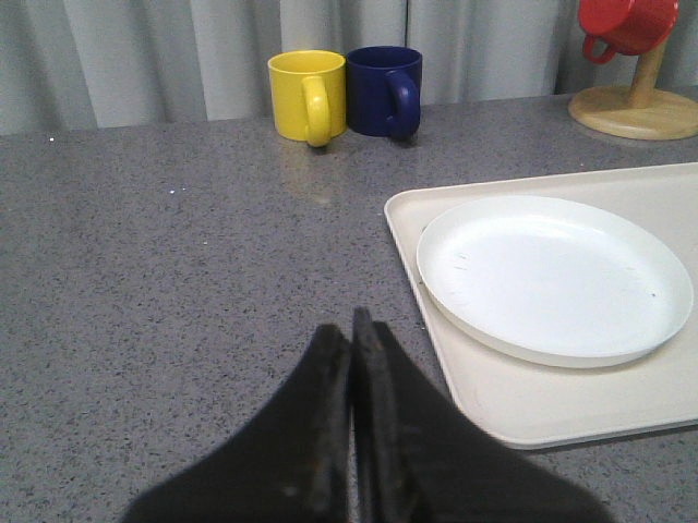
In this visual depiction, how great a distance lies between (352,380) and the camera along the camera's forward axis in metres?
0.11

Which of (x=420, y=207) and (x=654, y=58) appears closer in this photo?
(x=420, y=207)

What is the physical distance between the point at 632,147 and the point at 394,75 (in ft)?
0.87

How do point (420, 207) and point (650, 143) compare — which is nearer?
point (420, 207)

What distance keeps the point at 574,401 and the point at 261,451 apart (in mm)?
287

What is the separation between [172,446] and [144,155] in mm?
393

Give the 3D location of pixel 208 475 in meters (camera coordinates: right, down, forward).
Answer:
(-0.016, 0.028, 0.063)

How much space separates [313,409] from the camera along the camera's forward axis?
0.08 meters

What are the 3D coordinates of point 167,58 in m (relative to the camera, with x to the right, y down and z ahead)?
(-0.224, -0.220, 0.661)

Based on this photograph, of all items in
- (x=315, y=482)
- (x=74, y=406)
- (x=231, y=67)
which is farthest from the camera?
(x=231, y=67)

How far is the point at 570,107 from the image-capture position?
656mm

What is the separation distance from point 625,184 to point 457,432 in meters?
0.51

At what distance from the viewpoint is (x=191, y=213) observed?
1.630 feet

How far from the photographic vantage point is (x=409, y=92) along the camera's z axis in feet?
1.85

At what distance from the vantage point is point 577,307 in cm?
37.2

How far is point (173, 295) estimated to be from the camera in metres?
0.40

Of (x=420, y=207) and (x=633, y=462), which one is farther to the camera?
(x=420, y=207)

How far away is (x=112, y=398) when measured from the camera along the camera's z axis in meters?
0.32

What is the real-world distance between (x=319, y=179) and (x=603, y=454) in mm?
356

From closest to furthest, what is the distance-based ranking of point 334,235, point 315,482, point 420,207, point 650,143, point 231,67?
1. point 315,482
2. point 334,235
3. point 420,207
4. point 650,143
5. point 231,67

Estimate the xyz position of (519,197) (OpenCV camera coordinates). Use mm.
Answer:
(149, -35, 472)

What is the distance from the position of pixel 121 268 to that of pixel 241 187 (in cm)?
14.8

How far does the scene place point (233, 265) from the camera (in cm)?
42.8
